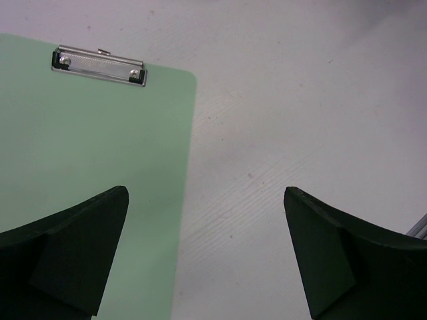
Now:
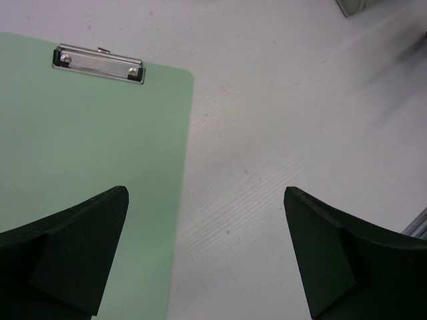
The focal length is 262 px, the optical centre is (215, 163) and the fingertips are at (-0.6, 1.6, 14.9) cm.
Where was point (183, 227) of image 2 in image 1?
[186, 231]
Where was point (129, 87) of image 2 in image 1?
[130, 89]
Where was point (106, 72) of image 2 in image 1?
[107, 74]
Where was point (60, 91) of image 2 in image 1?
[59, 93]
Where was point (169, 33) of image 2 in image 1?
[171, 33]
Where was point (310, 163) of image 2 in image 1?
[314, 166]
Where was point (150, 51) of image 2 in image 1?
[152, 52]
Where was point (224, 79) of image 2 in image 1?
[227, 81]
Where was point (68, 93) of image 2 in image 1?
[68, 96]
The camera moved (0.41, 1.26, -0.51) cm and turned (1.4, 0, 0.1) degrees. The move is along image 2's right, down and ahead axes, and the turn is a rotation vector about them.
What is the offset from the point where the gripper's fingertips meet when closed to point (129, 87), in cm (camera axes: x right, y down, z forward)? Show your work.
Same point in image 1: (130, 89)
Lens distortion: small
With the camera's turn undone = (130, 89) rotated by (-1.4, 0, -0.1) degrees = (130, 96)
Parallax in y = 96 − 87 = 9 px, too small to triangulate
Estimated depth ≈ 30.5 cm
Right of the camera ≈ -10.1 cm
Down from the camera ≈ -9.0 cm
Offset = (right, down, depth) − fingertips = (-10.1, -9.0, 30.5) − (-0.6, 1.6, 14.9) = (-9.5, -10.6, 15.6) cm
Between the fingers? no
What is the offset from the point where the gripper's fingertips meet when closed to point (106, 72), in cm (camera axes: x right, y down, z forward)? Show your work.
Same point in image 1: (107, 74)
Lens distortion: small
With the camera's turn undone = (107, 74) rotated by (-1.4, 0, -0.1) degrees = (108, 81)
Parallax in y = 81 − 72 = 9 px, too small to triangulate
Estimated depth ≈ 30.0 cm
Right of the camera ≈ -12.6 cm
Down from the camera ≈ -10.6 cm
Offset = (right, down, depth) − fingertips = (-12.6, -10.6, 30.0) − (-0.6, 1.6, 14.9) = (-12.0, -12.2, 15.1) cm
Between the fingers? no
